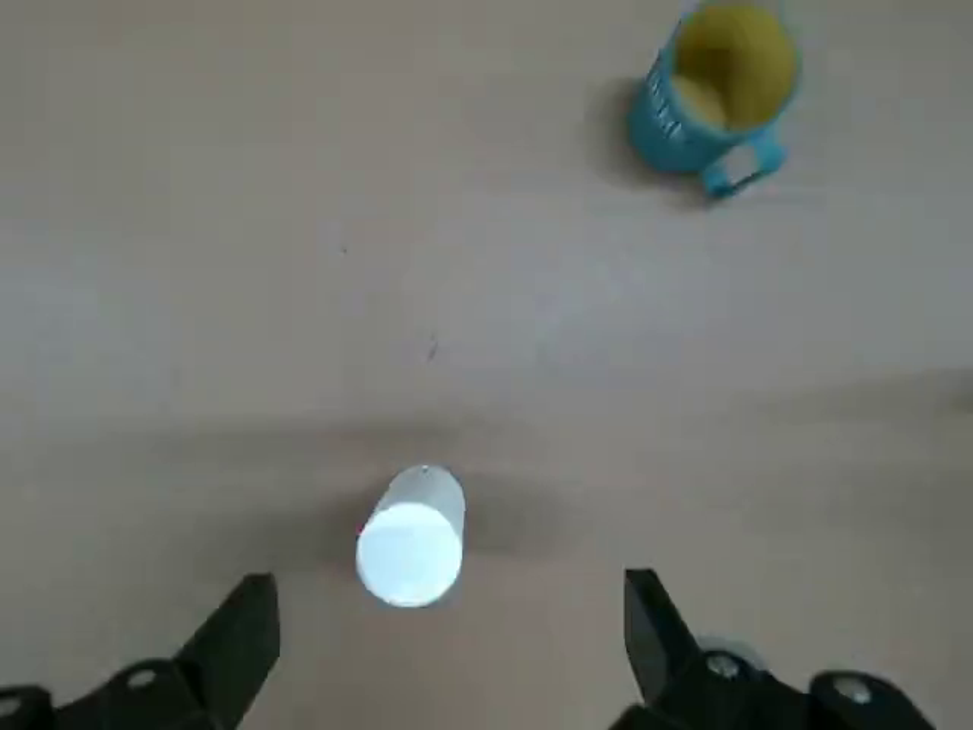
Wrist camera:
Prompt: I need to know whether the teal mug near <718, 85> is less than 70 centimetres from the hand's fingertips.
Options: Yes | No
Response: Yes

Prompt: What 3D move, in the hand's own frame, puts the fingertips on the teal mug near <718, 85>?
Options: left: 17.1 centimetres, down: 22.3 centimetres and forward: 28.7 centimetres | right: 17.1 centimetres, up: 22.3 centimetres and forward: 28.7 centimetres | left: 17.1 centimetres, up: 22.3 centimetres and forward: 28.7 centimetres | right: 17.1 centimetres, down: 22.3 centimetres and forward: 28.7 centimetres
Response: right: 17.1 centimetres, up: 22.3 centimetres and forward: 28.7 centimetres

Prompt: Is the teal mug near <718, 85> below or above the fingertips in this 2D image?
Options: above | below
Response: above

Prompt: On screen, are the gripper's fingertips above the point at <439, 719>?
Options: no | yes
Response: yes

